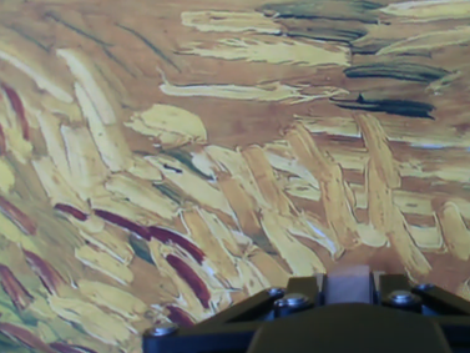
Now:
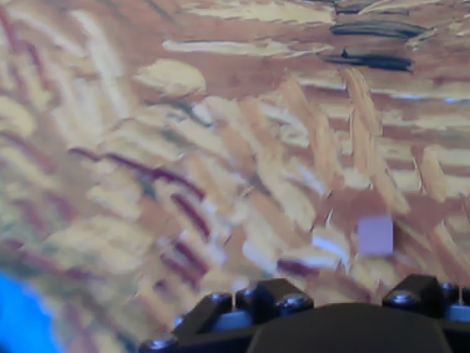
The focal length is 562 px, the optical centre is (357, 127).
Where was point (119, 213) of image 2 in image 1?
[108, 277]
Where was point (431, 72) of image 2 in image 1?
[454, 119]
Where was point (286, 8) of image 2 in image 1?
[296, 48]
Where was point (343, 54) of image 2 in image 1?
[358, 99]
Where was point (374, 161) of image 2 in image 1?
[391, 216]
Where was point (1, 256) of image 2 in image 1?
out of view
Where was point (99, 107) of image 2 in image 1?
[86, 158]
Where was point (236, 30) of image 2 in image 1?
[241, 72]
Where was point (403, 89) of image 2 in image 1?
[423, 137]
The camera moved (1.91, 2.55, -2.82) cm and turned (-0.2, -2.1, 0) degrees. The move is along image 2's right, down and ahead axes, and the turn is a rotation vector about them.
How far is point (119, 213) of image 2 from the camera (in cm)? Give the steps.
In image 1: (108, 277)
Lens distortion: small
With the camera's turn undone = (108, 277) rotated by (0.2, 2.1, 0) degrees = (132, 273)
Shift in y = 273 - 213 = 60 px
Pixels from centre = 273 - 127 = 146 px
Depth = (focal length * move down - pixels from centre * move ahead) / shift = (562 * 2.55 - 146 * (-2.82)) / 60 = (1433.1 - (-411.72)) / 60 = 1844.82 / 60 = 30.7 cm
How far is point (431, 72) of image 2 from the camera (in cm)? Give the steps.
In image 1: (454, 119)
Lens distortion: small
With the camera's turn undone = (454, 119) rotated by (0.2, 2.1, 0) degrees = (475, 117)
Shift in y = 117 - 72 = 45 px
Pixels from centre = 117 - 127 = -10 px
Depth = (focal length * move down - pixels from centre * move ahead) / shift = (562 * 2.55 - (-10) * (-2.82)) / 45 = (1433.1 - 28.2) / 45 = 1404.9 / 45 = 31.2 cm
